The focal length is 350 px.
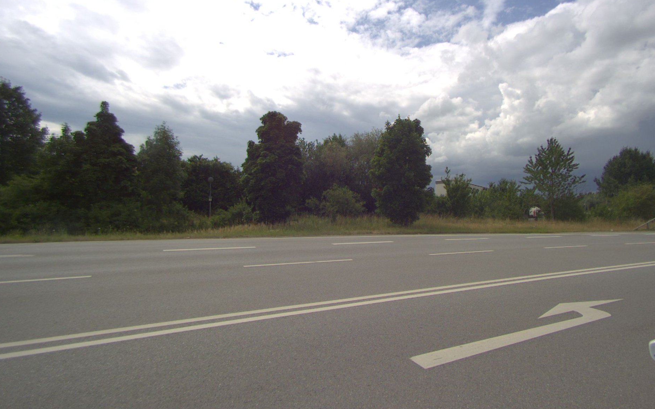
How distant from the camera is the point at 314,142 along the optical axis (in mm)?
36962

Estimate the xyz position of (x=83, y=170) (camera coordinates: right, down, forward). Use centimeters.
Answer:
(-1477, -198, 2107)

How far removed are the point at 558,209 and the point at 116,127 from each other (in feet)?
143

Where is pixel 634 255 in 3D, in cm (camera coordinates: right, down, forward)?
(989, 157, 1106)

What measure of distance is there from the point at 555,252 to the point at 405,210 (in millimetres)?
14987

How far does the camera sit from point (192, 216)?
2658cm

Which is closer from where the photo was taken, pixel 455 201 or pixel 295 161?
pixel 295 161

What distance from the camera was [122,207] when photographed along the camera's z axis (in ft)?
70.8

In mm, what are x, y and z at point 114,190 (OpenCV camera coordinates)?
(-13788, -839, 22527)

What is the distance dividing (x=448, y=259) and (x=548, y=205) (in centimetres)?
3597

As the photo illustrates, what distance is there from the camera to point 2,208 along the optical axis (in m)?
19.7

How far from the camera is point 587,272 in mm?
8044

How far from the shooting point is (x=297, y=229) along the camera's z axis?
19373mm

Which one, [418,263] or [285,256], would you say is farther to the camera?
[285,256]

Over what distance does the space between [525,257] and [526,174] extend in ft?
111

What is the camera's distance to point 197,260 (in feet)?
28.3

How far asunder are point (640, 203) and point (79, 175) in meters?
54.7

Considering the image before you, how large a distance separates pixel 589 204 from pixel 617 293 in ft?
145

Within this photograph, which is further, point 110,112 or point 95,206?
point 110,112

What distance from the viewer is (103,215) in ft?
69.2

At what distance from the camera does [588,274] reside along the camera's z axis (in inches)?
300

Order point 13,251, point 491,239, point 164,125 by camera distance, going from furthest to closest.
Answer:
point 164,125 → point 491,239 → point 13,251

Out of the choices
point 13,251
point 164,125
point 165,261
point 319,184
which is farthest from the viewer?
point 319,184
